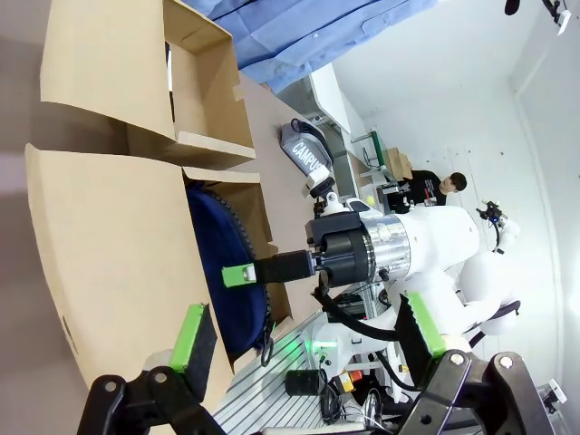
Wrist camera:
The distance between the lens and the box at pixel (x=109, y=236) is 22 centimeters.
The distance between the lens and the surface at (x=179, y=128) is 48 centimeters.
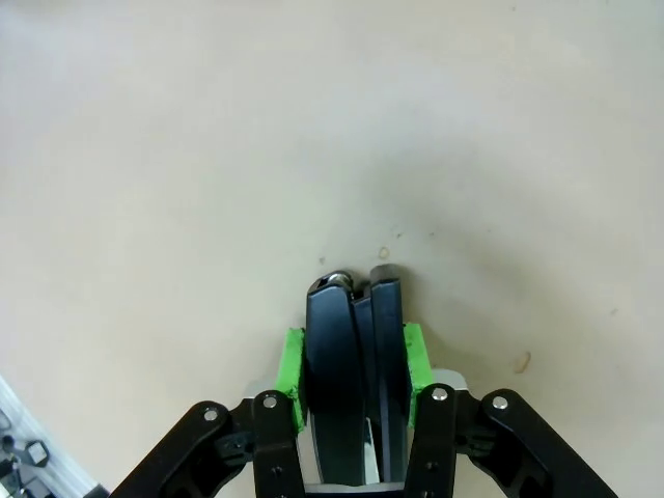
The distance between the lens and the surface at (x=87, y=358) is 21 centimeters.
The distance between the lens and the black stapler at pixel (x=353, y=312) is 13 centimeters.
